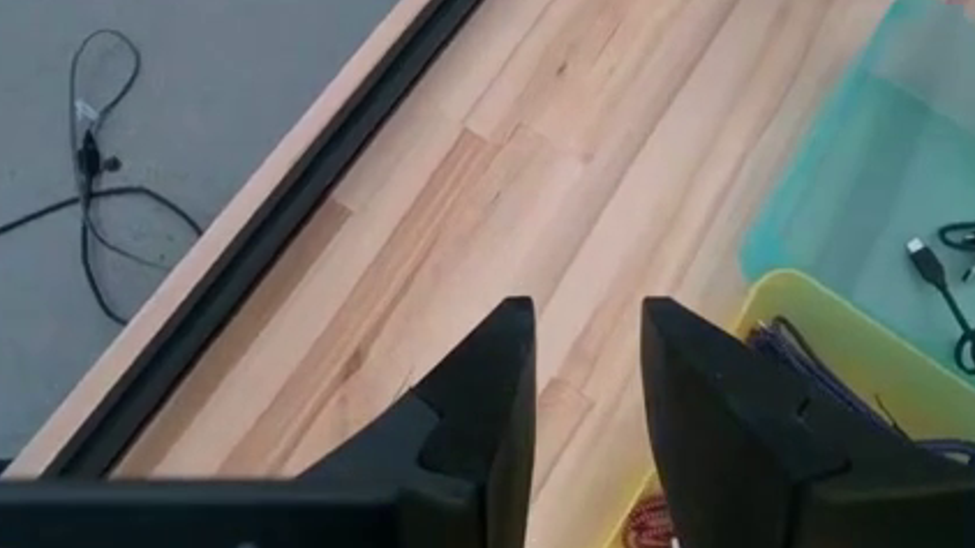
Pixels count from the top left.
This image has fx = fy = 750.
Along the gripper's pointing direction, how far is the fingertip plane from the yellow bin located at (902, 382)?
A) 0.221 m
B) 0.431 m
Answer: A
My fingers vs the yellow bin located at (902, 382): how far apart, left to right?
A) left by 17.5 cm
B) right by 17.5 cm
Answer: B
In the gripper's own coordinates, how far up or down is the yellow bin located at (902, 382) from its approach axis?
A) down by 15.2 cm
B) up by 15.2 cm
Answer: A
